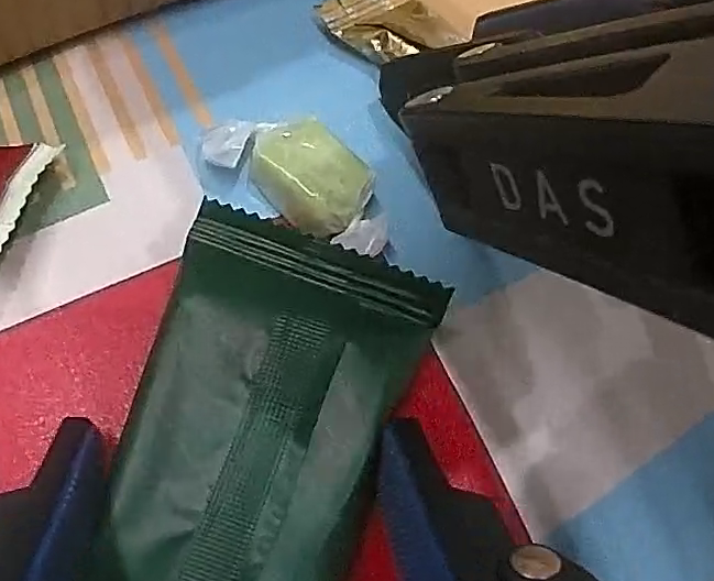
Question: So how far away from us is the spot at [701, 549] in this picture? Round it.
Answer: It's 13 centimeters away.

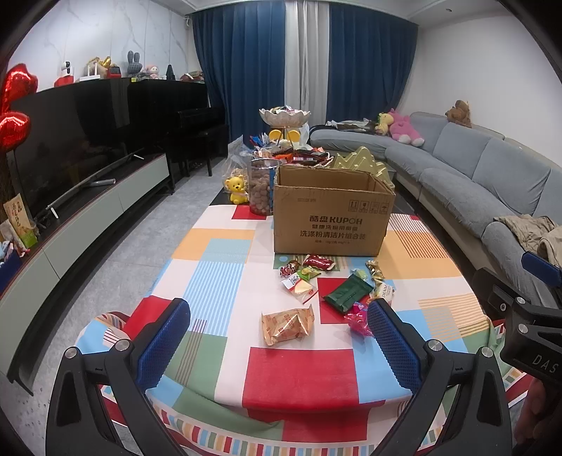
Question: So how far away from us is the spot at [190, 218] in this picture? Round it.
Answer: It's 140 centimeters away.

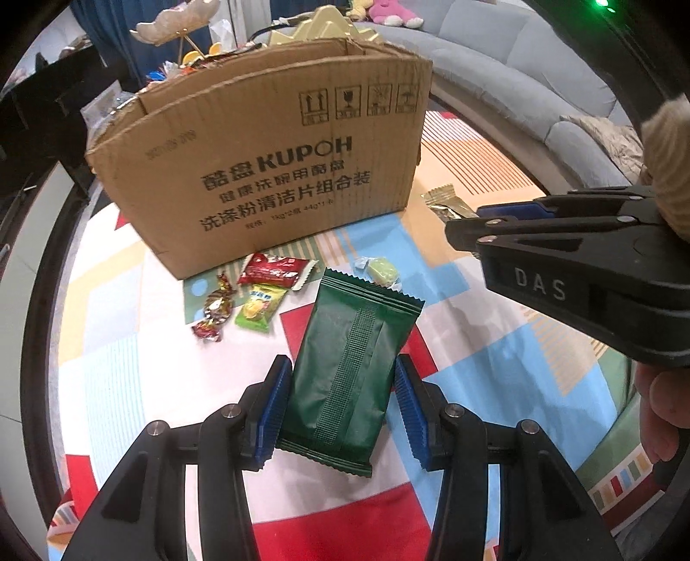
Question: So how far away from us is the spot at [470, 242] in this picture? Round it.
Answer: It's 13 centimeters away.

